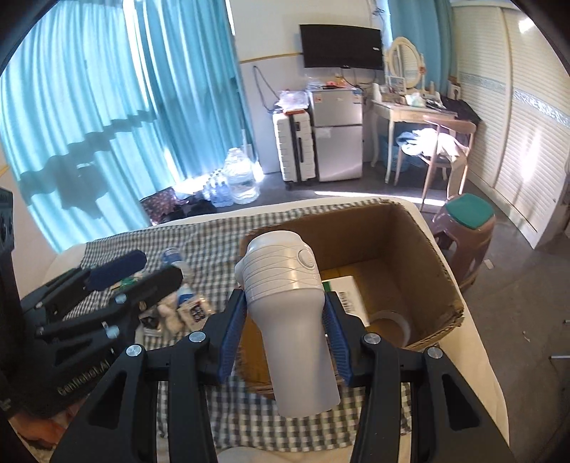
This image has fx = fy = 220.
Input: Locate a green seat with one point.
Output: 467,224
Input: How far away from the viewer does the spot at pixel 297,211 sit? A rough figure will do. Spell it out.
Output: Fifty-seven centimetres
